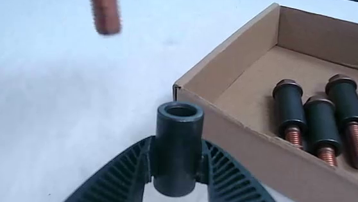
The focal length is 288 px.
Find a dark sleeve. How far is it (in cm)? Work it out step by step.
Location: (178, 138)
Opposite edges: (174, 197), (178, 102)
Apparent span = √((178 − 174)² + (197 − 102)²) = 95 px
Actual span ≈ 4.1 cm
Distance from the camera = focal length × actual span ÷ apparent span = 288 × 4.1 ÷ 95 = 12.4 cm
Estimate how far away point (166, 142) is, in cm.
11.7
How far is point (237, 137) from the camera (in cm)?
17.7
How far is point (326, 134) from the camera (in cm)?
18.8
